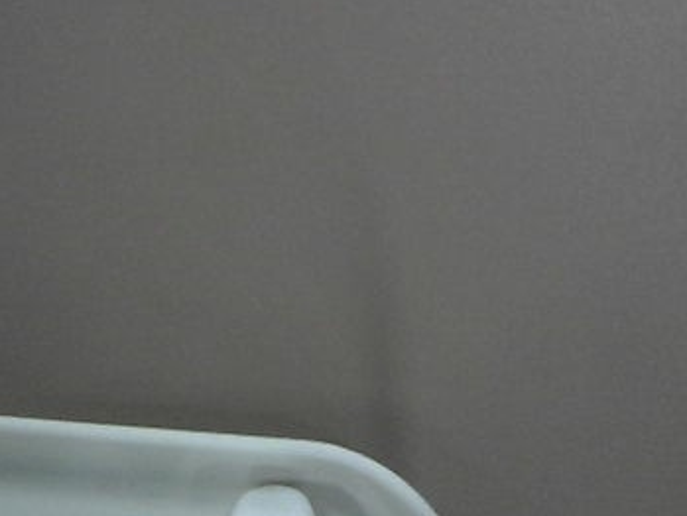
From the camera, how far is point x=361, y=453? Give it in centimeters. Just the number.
19.9
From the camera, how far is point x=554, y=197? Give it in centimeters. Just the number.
22.0
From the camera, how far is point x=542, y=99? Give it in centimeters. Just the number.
22.7
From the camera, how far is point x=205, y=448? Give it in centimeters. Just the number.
18.6
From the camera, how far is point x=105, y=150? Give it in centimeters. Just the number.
21.3
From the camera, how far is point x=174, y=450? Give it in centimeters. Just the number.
18.6
